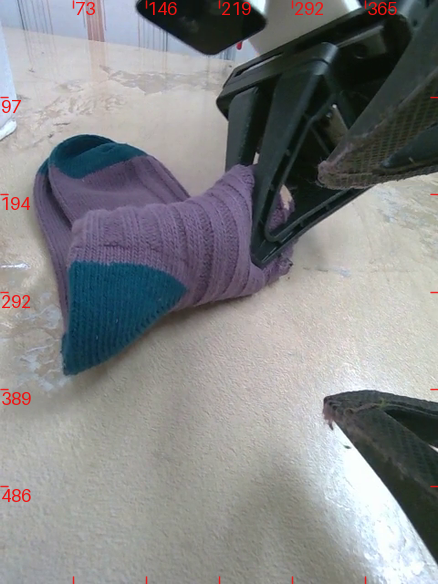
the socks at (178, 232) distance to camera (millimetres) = 134
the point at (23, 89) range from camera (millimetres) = 340
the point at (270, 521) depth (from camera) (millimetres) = 98
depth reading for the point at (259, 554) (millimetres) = 92
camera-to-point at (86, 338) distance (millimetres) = 117
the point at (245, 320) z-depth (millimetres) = 153
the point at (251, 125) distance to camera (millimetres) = 163
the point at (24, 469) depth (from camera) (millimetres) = 100
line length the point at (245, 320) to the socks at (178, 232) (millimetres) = 48
